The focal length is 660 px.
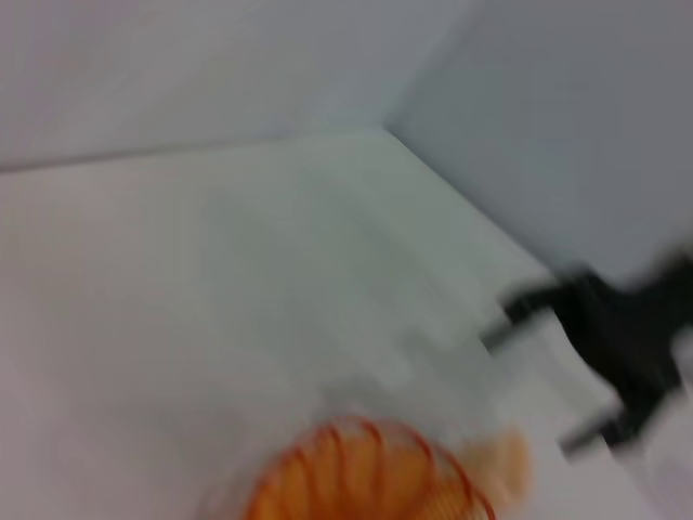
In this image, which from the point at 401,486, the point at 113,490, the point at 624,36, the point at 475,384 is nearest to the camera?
the point at 113,490

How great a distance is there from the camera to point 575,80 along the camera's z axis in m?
0.784

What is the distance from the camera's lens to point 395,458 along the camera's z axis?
38.9 cm

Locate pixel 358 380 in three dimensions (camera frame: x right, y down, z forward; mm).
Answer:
(14, 86, 483)

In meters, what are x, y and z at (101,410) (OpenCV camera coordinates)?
(-0.124, 0.077, 0.347)

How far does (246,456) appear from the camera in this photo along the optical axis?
1.235 ft

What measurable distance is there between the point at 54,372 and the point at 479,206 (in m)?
0.652

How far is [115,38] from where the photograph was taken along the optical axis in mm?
429

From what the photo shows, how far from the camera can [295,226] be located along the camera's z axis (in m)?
0.592

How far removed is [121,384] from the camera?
1.200ft

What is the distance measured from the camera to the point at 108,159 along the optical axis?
1.676 ft

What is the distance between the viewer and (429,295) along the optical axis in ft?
2.105

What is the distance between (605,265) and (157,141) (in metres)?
0.570

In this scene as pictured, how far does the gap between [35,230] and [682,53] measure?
0.666 meters

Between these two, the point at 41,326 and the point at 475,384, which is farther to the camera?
the point at 475,384

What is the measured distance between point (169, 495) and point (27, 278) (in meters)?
0.151

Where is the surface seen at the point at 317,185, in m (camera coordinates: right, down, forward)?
(-0.022, -0.080, 0.677)

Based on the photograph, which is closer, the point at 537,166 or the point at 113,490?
the point at 113,490

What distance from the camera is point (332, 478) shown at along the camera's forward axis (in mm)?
362

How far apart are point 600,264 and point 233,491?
2.051ft

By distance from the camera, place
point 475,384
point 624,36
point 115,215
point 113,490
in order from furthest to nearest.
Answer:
point 624,36
point 475,384
point 115,215
point 113,490

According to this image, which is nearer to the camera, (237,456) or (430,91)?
(237,456)

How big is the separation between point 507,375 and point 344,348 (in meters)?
0.190
